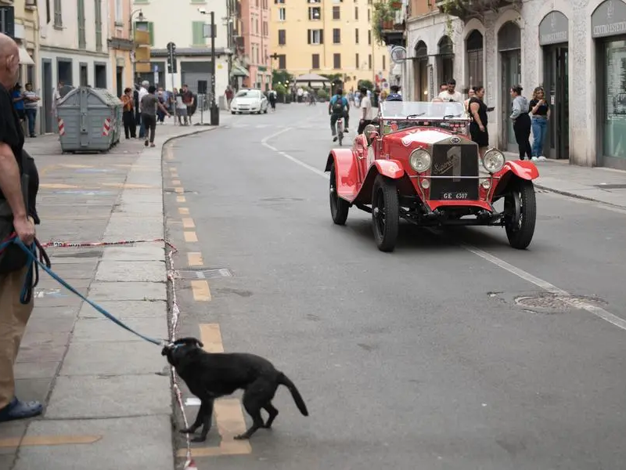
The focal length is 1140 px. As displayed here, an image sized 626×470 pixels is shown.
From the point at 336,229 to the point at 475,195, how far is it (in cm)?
222

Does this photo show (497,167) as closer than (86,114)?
Yes

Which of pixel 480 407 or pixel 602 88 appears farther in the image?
pixel 602 88

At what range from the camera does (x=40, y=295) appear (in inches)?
354

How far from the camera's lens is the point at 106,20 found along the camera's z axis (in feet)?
163

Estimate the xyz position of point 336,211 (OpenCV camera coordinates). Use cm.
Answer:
(29, -30, 1435)

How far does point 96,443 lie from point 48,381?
4.01 ft

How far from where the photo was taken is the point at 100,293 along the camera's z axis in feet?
29.8

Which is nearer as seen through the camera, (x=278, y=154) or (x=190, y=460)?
(x=190, y=460)

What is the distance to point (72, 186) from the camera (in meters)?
19.5

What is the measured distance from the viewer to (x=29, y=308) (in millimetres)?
5703

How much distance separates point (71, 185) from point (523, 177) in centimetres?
995

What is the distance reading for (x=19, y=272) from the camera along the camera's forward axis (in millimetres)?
5602

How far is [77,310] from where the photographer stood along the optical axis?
833cm

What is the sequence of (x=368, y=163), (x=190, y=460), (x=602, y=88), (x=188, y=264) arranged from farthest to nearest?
(x=602, y=88) > (x=368, y=163) > (x=188, y=264) > (x=190, y=460)

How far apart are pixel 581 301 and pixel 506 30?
21717 millimetres

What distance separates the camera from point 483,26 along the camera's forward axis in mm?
31388

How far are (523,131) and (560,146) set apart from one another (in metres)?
1.81

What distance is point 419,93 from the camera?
40711 millimetres

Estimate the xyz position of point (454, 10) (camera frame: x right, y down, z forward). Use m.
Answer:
(3.90, -6.19, 31.38)

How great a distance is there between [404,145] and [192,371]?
7492 mm

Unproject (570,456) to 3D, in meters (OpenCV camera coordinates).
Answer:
(1.17, 1.01, 5.17)

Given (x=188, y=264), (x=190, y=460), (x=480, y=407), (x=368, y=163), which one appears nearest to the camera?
(x=190, y=460)
